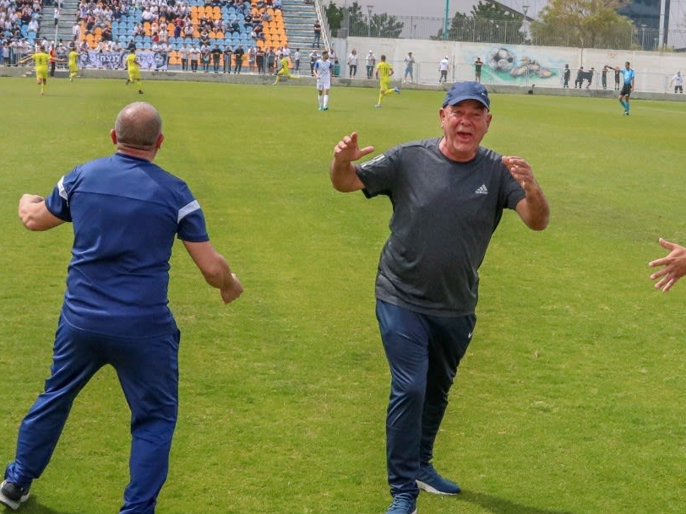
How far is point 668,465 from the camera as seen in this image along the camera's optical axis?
704cm

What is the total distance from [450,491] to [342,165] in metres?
1.84

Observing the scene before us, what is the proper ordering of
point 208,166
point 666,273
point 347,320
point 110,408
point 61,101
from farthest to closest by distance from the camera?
1. point 61,101
2. point 208,166
3. point 347,320
4. point 110,408
5. point 666,273

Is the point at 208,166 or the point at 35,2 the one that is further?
the point at 35,2

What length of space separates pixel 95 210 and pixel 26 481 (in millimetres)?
1414

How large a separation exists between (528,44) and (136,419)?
71.7 m

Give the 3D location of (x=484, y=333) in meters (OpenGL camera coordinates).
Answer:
(1.16, -0.63, -10.33)

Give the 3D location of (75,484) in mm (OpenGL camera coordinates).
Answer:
(-1366, -1170, -6595)

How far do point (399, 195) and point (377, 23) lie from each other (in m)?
74.1

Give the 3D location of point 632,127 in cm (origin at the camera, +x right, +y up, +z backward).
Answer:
(861, 388, -3712)

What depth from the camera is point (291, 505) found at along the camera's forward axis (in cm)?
638

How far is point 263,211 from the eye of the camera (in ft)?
54.7

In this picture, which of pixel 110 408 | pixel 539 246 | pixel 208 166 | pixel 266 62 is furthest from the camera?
pixel 266 62

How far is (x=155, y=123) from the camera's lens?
581 centimetres

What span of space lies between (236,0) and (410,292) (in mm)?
69731

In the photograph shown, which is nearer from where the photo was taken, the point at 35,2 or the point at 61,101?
the point at 61,101

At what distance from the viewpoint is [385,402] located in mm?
8330

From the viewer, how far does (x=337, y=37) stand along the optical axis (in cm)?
7698

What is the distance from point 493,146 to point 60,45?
4366 centimetres

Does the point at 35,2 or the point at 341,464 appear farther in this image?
the point at 35,2

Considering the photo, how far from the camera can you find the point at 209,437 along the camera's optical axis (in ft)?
24.5

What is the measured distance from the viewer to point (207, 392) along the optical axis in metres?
8.39

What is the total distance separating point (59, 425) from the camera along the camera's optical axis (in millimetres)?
6048
